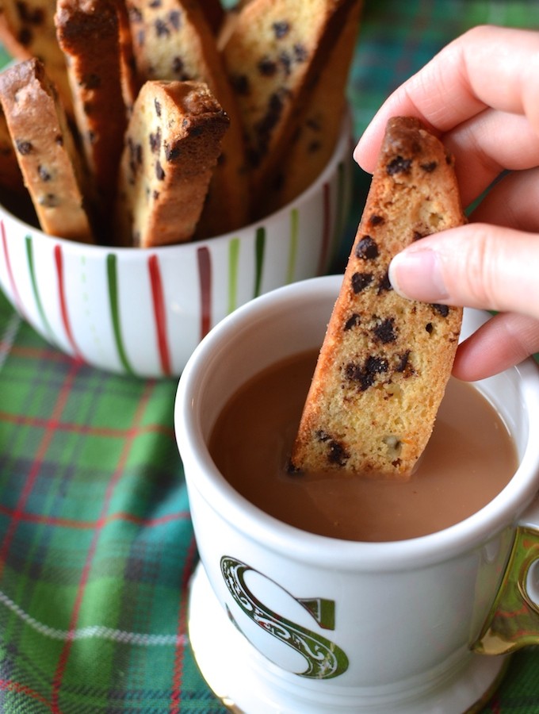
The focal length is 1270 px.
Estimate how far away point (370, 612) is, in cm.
29.9
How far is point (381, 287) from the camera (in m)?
0.307
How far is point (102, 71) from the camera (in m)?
0.378
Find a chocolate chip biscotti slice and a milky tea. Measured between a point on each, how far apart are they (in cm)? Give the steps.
Chocolate chip biscotti slice: at (384, 324), depth ≈ 31.2 cm
Milky tea: at (349, 498), depth ≈ 32.2 cm
Gap across the image ≈ 4.4 cm
Depth gap = 32.2 - 31.2 = 1.0 cm
Straight-line distance = sqrt(gap across the image^2 + depth gap^2) = sqrt(4.4^2 + 1.0^2) = 4.5 cm
